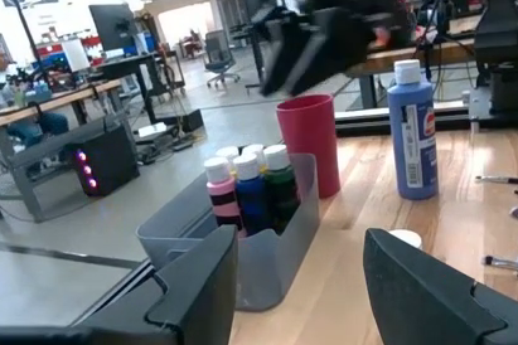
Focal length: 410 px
An arrow drawn on the photo from the red cup located at [305, 113] to the small pink bottle located at [221, 185] points which way horizontally, right or left?
Answer:
left
Pushing the red cup located at [305, 113] in a straight line until it touches the small pink bottle located at [221, 185]: which way does the red cup located at [305, 113] travel in the camera's view, left or right?
Answer:
left
